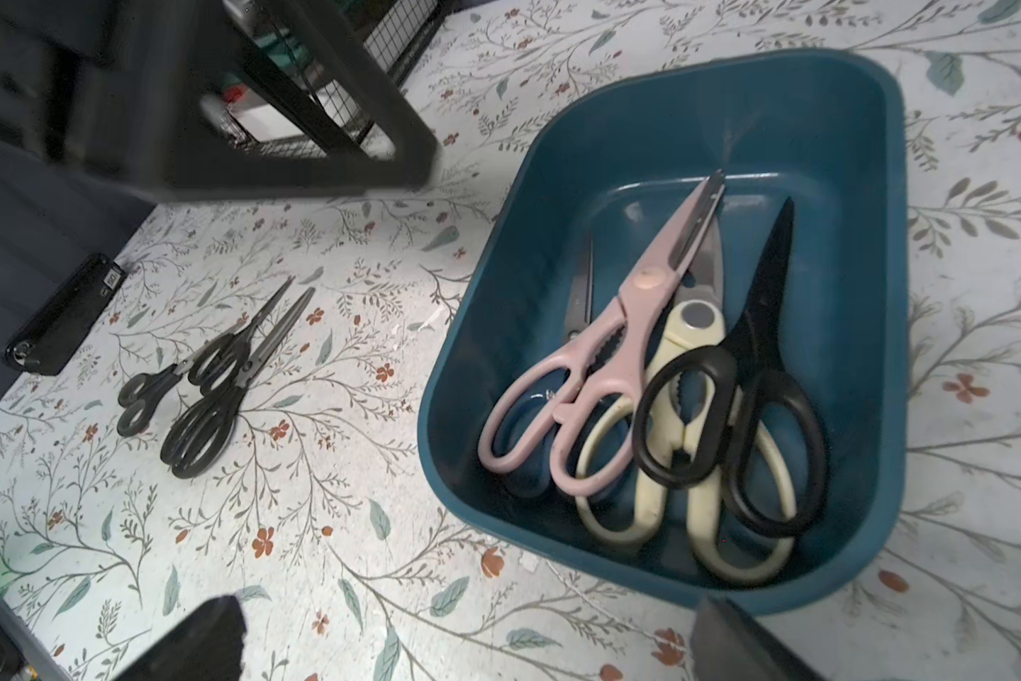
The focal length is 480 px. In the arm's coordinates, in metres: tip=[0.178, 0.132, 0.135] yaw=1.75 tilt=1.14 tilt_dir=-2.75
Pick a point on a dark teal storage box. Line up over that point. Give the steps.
Dark teal storage box: at (793, 119)
Spot straight below the gripper: (609, 678)
Gap right in the image ≈ 0.138 m
Gap up in the image ≈ 0.223 m
Image right, in the arm's axes = (cos(yaw), sin(yaw)) = (cos(1.75), sin(1.75)) = (-0.178, 0.984)
Image up, in the arm's axes = (-sin(yaw), cos(yaw)) = (-0.984, -0.178)
Move = gap right × image right + gap up × image up = 0.138 × (-0.178, 0.984) + 0.223 × (-0.984, -0.178) = (-0.244, 0.096) m
New position = tip + move = (0.178, 0.132) + (-0.244, 0.096) = (-0.066, 0.228) m
Length of the move = √((-0.244)² + 0.096²) = 0.262 m
Lined up to begin with (within 0.02 m)? 0.262 ≥ 0.02, so no
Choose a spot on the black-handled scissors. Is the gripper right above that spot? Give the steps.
Black-handled scissors: at (741, 364)
Spot straight below the gripper: (609, 678)
Gap right in the image ≈ 0.079 m
Gap up in the image ≈ 0.106 m
Image right, in the arm's axes = (cos(yaw), sin(yaw)) = (cos(1.75), sin(1.75)) = (-0.178, 0.984)
Image up, in the arm's axes = (-sin(yaw), cos(yaw)) = (-0.984, -0.178)
Move = gap right × image right + gap up × image up = 0.079 × (-0.178, 0.984) + 0.106 × (-0.984, -0.178) = (-0.118, 0.059) m
New position = tip + move = (0.178, 0.132) + (-0.118, 0.059) = (0.060, 0.191) m
Length of the move = √((-0.118)² + 0.059²) = 0.132 m
Lined up (within 0.02 m)? 0.132 ≥ 0.02, so no
